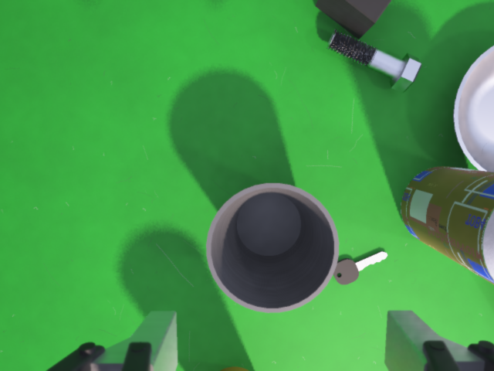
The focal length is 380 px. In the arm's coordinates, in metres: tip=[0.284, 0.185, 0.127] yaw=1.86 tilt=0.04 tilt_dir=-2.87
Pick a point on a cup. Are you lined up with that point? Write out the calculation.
Cup: at (272, 247)
Spot straight below the gripper: (267, 232)
Gap right in the image ≈ 0.004 m
Gap up in the image ≈ -0.014 m
Image right, in the arm's axes = (cos(yaw), sin(yaw)) = (cos(1.86), sin(1.86)) = (-0.285, 0.958)
Image up, in the arm's axes = (-sin(yaw), cos(yaw)) = (-0.958, -0.285)
Move = gap right × image right + gap up × image up = 0.004 × (-0.285, 0.958) + (-0.014) × (-0.958, -0.285) = (0.012, 0.008) m
New position = tip + move = (0.284, 0.185) + (0.012, 0.008) = (0.296, 0.193) m
Distance to move = √(0.012² + 0.008²) = 0.014 m
Lined up (within 0.02 m)? 0.014 < 0.02, so yes
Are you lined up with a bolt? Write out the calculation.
Bolt: at (377, 60)
Spot straight below the gripper: (267, 232)
Gap right in the image ≈ 0.081 m
Gap up in the image ≈ 0.135 m
Image right, in the arm's axes = (cos(yaw), sin(yaw)) = (cos(1.86), sin(1.86)) = (-0.285, 0.958)
Image up, in the arm's axes = (-sin(yaw), cos(yaw)) = (-0.958, -0.285)
Move = gap right × image right + gap up × image up = 0.081 × (-0.285, 0.958) + 0.135 × (-0.958, -0.285) = (-0.152, 0.039) m
New position = tip + move = (0.284, 0.185) + (-0.152, 0.039) = (0.132, 0.224) m
Distance to move = √((-0.152)² + 0.039²) = 0.157 m
Lined up (within 0.02 m)? 0.157 ≥ 0.02, so no
